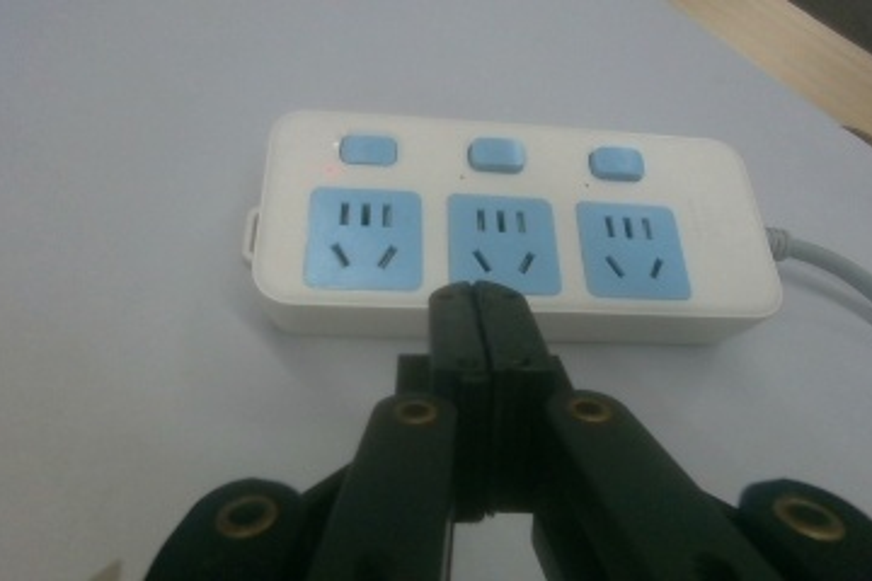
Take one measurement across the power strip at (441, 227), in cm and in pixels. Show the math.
Real size ≈ 16.8 cm
Edge pixels: (251, 220), (764, 240)
Size in the image = √((764 − 251)² + (240 − 220)²) = 513 px
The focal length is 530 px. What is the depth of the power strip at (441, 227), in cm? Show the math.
Depth = focal length × real size / size in the image = 530 × 16.8 / 513 = 17.4 cm
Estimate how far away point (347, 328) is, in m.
0.166
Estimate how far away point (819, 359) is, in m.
0.195
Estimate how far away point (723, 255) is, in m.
0.172
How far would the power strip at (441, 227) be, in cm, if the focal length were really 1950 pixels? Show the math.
Depth = focal length × real size / size in the image = 1950 × 16.8 / 513 = 63.9 cm
